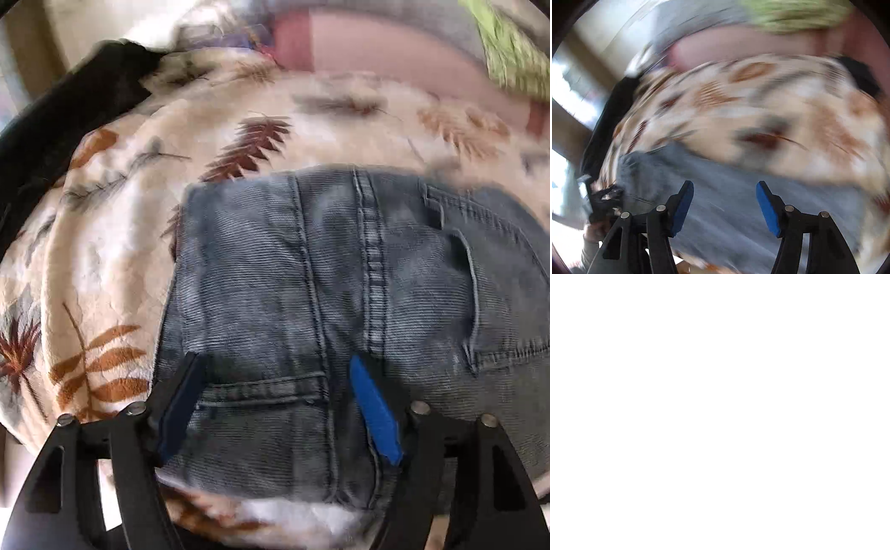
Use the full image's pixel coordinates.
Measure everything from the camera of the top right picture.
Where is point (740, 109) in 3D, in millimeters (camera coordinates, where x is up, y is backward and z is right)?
(87, -281, 39)

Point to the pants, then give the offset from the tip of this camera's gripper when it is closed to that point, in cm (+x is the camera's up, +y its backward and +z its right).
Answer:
(721, 200), offset (-4.9, -6.9, -0.5)

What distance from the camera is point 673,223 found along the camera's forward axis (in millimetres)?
64

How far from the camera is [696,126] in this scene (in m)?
0.305

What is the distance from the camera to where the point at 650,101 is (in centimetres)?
46.7

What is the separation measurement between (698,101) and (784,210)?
34.2 centimetres

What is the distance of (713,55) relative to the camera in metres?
0.457

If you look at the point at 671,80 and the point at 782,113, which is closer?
the point at 782,113

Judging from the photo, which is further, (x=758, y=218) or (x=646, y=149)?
(x=646, y=149)

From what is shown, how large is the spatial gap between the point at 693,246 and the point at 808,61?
0.573m

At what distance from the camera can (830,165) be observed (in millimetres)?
165

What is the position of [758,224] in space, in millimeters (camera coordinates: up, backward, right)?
(-118, -169, 54)

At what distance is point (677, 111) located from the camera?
357 mm

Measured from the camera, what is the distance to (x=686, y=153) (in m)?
0.266

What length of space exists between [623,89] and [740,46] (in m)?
0.723

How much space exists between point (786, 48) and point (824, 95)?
29.9 centimetres

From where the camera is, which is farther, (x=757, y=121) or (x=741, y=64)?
(x=741, y=64)

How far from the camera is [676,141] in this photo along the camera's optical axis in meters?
0.303
